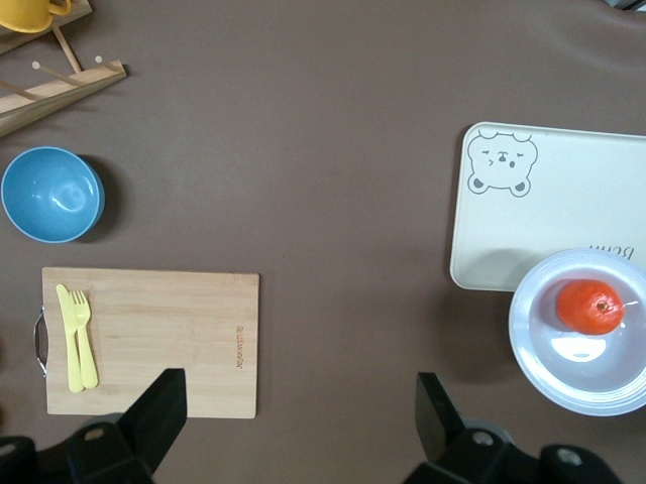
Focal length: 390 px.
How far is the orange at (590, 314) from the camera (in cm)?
52.5
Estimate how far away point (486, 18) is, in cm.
60.1
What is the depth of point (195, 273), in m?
0.608
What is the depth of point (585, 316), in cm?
51.8
